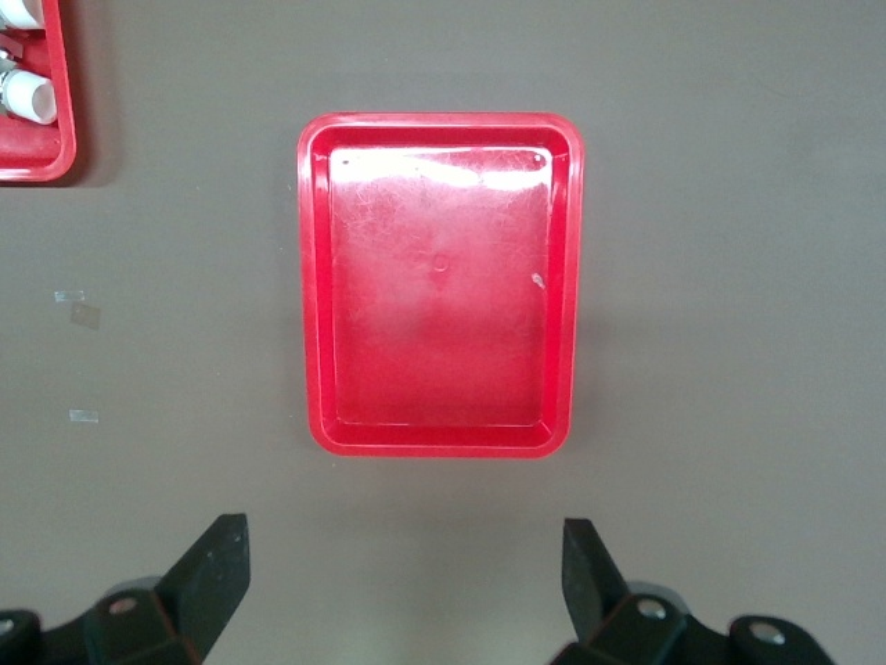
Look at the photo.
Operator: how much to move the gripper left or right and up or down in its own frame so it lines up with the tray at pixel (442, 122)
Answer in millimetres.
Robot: Right: 10 millimetres, up: 213 millimetres
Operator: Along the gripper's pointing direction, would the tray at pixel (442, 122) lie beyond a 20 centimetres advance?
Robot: Yes
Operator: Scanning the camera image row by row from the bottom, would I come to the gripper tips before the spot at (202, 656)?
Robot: No
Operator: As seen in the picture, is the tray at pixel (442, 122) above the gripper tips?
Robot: Yes
